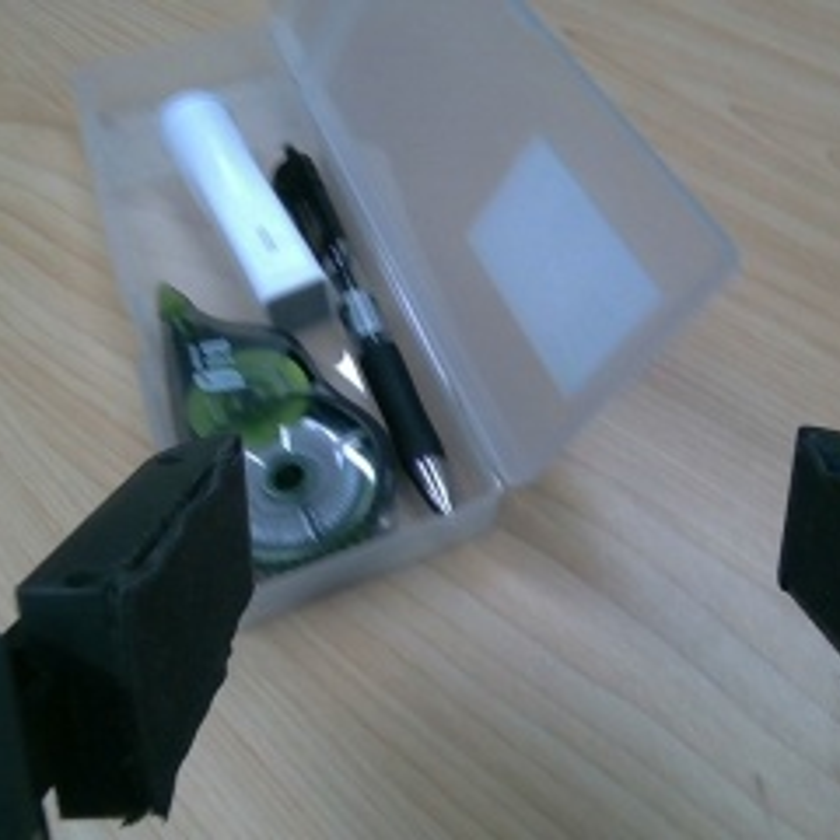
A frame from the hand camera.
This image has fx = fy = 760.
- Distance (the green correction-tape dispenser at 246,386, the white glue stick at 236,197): 0.067 meters.
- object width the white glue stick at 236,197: 0.019 meters.
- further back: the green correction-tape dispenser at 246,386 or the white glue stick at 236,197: The white glue stick.
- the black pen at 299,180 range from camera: 0.245 meters.
